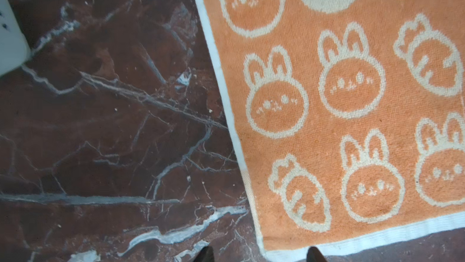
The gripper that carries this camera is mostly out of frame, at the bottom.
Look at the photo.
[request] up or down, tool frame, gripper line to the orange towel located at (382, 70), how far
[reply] 6.6 centimeters up
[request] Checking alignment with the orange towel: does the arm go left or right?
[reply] Right
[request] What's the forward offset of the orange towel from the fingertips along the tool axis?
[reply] 10.2 centimeters
